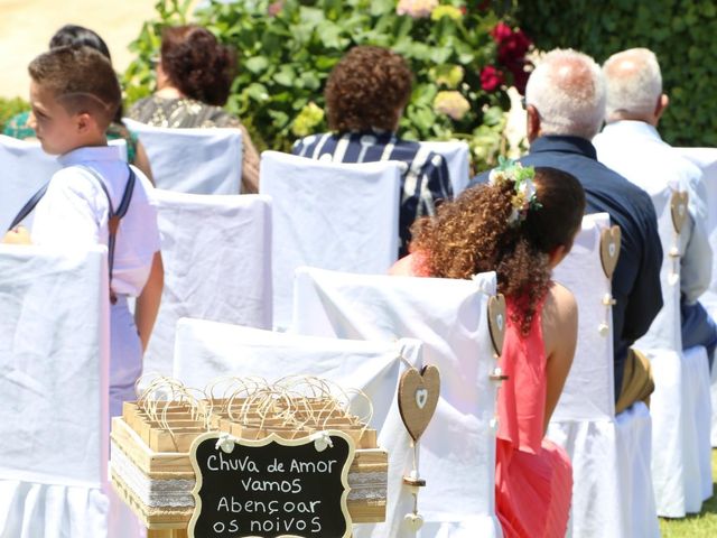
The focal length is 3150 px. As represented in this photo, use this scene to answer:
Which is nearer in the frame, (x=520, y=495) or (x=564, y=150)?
(x=520, y=495)

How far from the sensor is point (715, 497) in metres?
12.4

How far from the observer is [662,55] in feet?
56.7

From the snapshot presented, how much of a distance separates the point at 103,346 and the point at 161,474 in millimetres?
1756

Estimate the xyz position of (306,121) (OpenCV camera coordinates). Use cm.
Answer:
(-28, -79, 1697)

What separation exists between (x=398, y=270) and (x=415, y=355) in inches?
52.5

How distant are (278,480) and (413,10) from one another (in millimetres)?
12139

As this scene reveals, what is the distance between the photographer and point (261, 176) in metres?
11.6

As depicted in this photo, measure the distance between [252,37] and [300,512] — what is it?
12226 millimetres

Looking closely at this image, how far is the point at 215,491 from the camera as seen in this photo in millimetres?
5449

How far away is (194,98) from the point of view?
13234mm

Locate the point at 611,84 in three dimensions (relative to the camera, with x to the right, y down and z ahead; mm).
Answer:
(942, -687, 11766)

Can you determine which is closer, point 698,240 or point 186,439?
point 186,439

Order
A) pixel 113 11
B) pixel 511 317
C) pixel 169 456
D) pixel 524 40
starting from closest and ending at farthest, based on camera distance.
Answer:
pixel 169 456 < pixel 511 317 < pixel 524 40 < pixel 113 11

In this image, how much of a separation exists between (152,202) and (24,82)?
27672 mm

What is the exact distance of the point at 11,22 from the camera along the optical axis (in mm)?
40625

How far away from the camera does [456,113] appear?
17156 mm

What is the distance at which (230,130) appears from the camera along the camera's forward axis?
1241 centimetres

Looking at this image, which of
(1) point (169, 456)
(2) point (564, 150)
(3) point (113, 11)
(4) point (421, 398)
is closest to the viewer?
(1) point (169, 456)

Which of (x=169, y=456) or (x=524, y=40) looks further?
(x=524, y=40)

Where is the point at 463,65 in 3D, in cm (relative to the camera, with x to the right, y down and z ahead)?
(59, -114, 1772)

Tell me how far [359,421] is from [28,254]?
1.52 meters

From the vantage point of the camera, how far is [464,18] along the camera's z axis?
707 inches
